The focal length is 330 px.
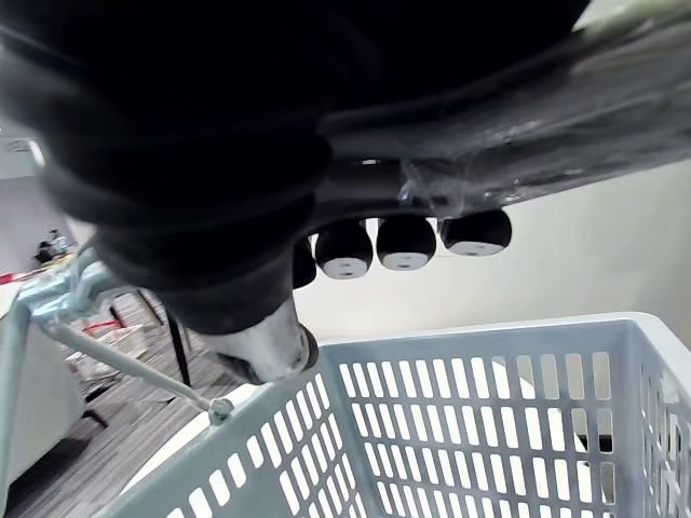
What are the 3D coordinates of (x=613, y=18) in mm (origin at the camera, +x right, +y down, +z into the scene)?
(51, -46, 58)

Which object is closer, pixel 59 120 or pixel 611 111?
pixel 59 120

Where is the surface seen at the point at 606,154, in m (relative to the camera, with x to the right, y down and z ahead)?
(0.062, -0.027, 0.074)

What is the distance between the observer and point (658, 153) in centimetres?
7.3

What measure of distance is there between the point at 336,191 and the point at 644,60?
6.7 cm

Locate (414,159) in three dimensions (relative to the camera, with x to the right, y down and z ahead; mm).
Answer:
(20, -29, 84)

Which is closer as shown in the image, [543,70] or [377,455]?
[543,70]

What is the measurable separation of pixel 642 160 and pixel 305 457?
10.07 inches

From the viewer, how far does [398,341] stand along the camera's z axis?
10.59 inches

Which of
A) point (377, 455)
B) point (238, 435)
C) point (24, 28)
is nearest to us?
point (24, 28)

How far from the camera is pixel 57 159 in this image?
50mm

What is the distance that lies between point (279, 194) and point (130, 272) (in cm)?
3.4

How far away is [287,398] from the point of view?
0.242m

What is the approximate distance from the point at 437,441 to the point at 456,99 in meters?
0.248

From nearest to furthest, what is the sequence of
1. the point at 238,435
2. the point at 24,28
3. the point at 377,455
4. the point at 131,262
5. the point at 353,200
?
the point at 24,28 → the point at 131,262 → the point at 353,200 → the point at 238,435 → the point at 377,455

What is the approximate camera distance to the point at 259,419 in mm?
222

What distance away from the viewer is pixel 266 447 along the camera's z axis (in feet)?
0.720

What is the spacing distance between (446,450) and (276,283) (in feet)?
0.771

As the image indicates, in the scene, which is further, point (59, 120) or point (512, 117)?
point (512, 117)

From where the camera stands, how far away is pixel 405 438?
26.1cm

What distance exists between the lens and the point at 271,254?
68mm

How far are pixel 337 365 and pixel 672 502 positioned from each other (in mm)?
208

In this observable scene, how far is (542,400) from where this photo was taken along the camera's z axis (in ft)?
0.747
